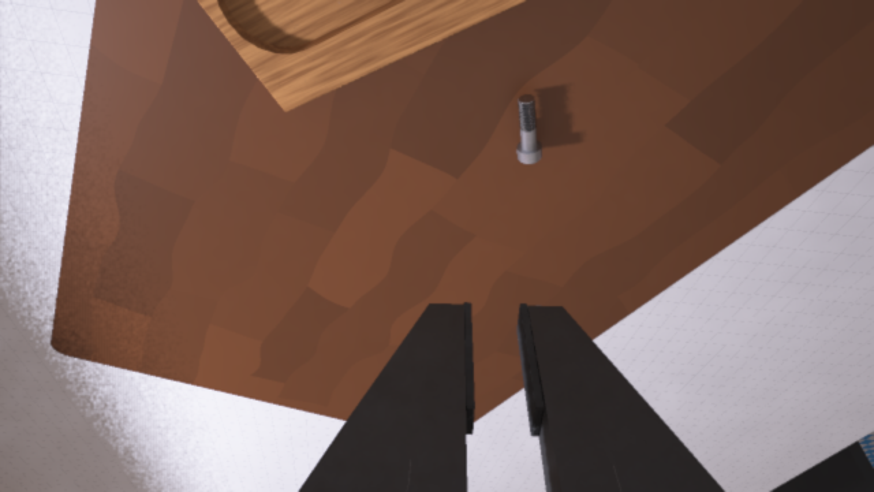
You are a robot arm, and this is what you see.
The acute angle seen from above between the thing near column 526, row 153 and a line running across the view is 80°.
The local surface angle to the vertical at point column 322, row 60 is 90°.
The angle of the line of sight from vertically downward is 47°.
